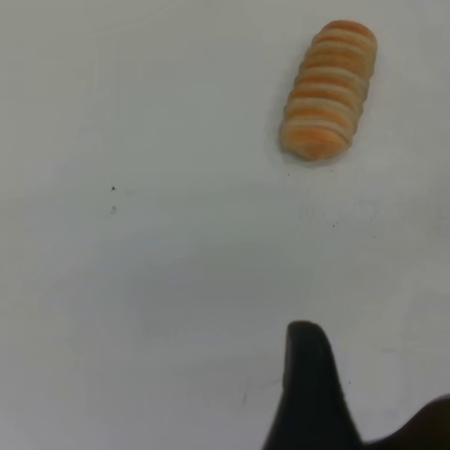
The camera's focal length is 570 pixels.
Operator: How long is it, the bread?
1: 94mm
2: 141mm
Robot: 2
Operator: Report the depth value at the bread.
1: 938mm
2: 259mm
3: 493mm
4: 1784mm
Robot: 3
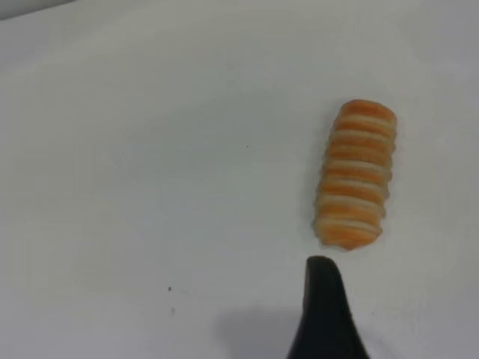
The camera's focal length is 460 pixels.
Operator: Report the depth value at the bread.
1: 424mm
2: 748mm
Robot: 1
